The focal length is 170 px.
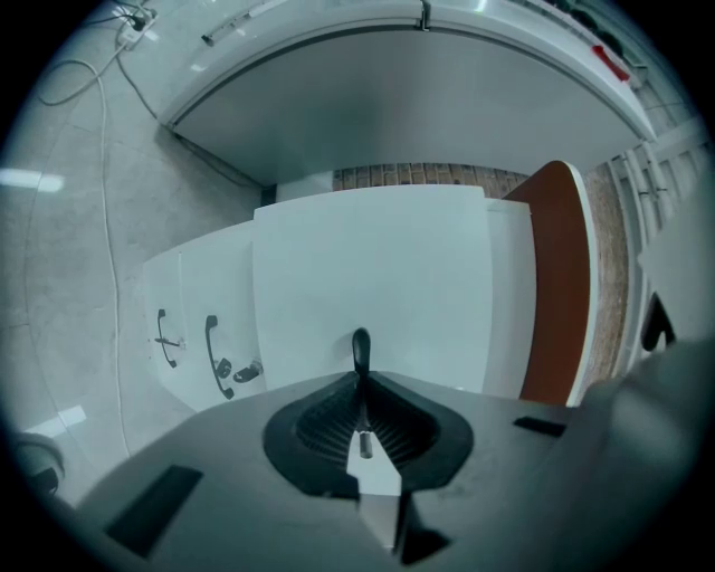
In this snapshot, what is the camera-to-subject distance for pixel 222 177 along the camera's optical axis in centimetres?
44.4

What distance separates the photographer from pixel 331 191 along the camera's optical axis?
67.4 cm

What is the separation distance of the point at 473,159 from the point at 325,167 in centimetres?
57.2

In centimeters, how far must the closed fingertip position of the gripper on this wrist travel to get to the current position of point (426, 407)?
5.5

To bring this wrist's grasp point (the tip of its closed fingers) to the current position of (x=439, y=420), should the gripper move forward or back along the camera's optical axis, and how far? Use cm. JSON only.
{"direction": "back", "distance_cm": 6.1}

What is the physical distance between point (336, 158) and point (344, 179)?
0.145 meters

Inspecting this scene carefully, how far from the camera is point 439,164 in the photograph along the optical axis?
59.7cm

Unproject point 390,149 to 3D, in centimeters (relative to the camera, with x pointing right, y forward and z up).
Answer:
(10.5, 47.8, 47.5)

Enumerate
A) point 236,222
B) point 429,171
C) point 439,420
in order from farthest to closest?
1. point 429,171
2. point 236,222
3. point 439,420

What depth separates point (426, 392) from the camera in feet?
0.236

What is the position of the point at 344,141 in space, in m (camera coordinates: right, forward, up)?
(-0.048, 0.438, 0.468)

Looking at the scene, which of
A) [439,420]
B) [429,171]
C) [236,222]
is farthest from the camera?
[429,171]

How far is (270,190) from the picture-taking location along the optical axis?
2.146 ft

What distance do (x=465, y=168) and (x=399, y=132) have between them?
0.396 m

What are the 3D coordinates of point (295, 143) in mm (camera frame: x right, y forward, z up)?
(-205, 421, 459)

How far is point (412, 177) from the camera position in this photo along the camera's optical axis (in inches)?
24.48

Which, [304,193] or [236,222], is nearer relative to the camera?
[236,222]

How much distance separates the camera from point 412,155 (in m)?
0.508

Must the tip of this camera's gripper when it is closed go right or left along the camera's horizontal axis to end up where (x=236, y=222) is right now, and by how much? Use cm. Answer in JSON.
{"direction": "left", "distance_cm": 48.7}

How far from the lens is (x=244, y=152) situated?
1.327 feet

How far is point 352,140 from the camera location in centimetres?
43.3

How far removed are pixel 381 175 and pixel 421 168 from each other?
0.179m

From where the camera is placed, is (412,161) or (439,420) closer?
(439,420)

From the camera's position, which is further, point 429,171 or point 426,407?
point 429,171

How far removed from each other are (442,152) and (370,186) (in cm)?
31.6

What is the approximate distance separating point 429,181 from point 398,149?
0.214m

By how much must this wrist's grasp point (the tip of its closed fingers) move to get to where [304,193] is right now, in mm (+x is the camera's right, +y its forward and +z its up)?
(-246, 539, 455)
